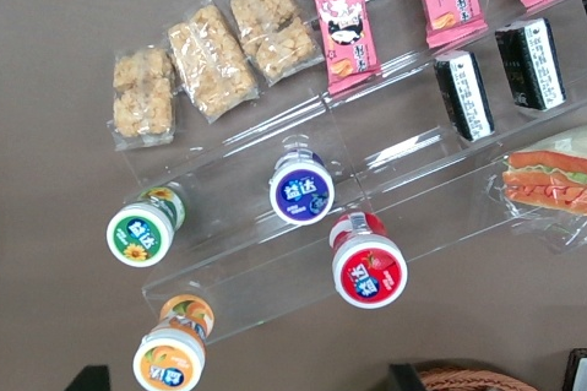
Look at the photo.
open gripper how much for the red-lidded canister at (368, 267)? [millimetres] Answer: I'd say 52 millimetres.
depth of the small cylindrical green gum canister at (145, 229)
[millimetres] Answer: I'd estimate 410 millimetres.
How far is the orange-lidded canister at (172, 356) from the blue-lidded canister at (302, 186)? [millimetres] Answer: Best guess: 172 millimetres.
